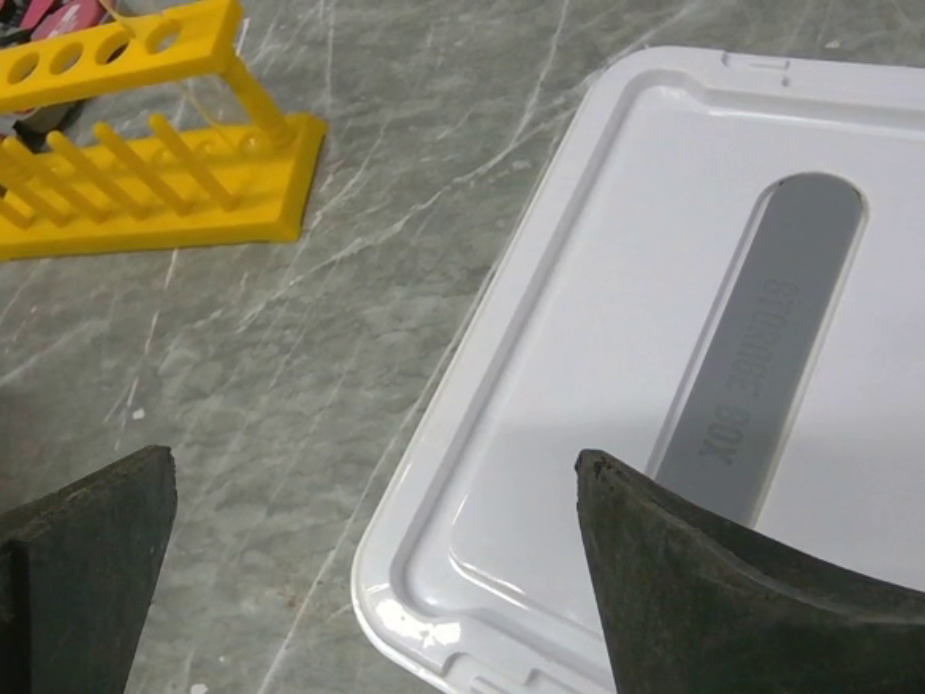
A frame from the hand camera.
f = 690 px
Question: If the gripper pushed the white lid sideways away from itself, which way would the white lid slide, right or left, from the camera's view?
Answer: Right.

Question: If a grasp were aimed at the exact centre of this view, on which side of the gripper would the yellow test-tube rack at pixel (206,186) be, right or left?
Answer: Left.

Question: Suppose you stand behind the camera facing the same way. Which shoulder, left or right, is the white lid closer to?
Answer: Right.

